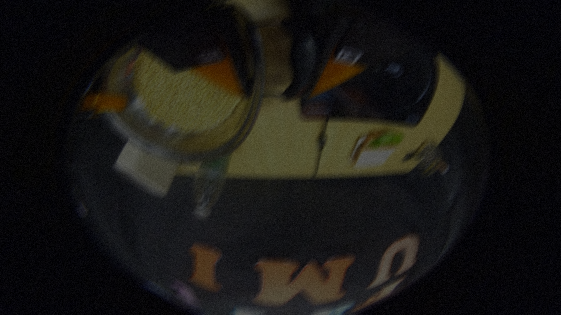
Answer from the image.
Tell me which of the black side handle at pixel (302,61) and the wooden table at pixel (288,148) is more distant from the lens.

I think the wooden table.

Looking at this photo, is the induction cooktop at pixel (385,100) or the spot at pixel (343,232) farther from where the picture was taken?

That would be the spot at pixel (343,232).

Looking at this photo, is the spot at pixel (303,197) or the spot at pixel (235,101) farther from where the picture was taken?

The more distant is the spot at pixel (303,197).

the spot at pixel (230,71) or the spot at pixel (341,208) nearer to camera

The spot at pixel (230,71) is closer to the camera.

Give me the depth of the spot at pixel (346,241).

33.7 cm from the camera.

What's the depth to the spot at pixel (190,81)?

It's about 12.8 cm away.

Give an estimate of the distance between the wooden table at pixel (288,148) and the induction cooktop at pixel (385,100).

~26.4 cm

